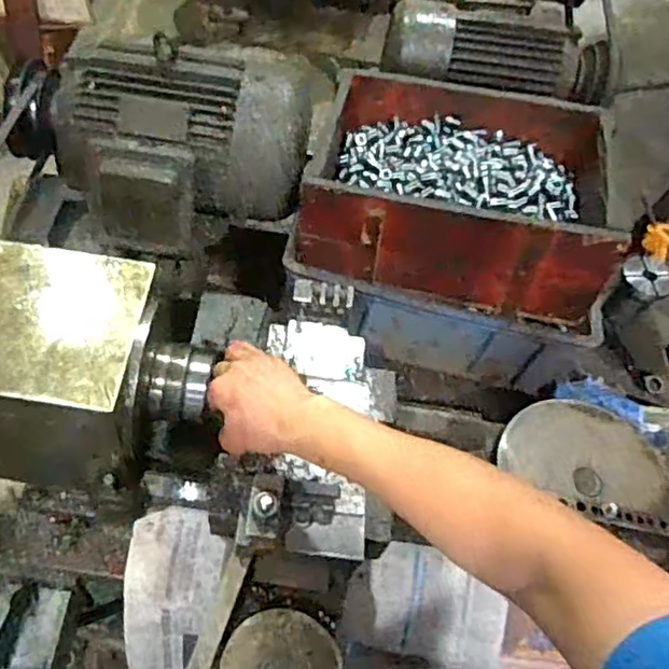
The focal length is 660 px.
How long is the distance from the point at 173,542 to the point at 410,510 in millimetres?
382

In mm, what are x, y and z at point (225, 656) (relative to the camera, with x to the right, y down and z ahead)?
(-93, 266, 539)

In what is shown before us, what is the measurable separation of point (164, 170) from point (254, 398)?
327 mm

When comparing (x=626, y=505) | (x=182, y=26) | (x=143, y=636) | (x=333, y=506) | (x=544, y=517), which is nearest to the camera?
(x=544, y=517)

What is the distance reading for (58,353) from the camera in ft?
1.733

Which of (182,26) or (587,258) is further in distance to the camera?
(182,26)

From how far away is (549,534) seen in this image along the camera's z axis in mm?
385

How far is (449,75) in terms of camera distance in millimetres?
1010

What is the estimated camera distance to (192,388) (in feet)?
1.938

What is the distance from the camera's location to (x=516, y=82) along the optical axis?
3.419 feet

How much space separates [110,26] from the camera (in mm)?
1332

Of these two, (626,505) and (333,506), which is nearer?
(333,506)

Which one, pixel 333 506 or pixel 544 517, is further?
pixel 333 506

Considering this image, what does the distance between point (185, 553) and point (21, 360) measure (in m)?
0.325

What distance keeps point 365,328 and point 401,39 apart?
454 millimetres

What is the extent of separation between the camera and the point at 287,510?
0.577 metres

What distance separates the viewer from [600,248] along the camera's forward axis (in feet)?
2.386

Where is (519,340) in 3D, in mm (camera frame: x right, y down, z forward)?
(228, 7, 861)

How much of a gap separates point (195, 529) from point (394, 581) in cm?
23.1

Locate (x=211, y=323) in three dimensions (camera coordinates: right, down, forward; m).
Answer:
(-0.243, -0.022, 1.252)

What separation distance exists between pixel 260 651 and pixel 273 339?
33.0cm

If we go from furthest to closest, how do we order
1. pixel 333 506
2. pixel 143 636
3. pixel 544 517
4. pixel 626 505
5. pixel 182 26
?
pixel 182 26 → pixel 143 636 → pixel 626 505 → pixel 333 506 → pixel 544 517

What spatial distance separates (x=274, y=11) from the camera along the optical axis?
1394 mm
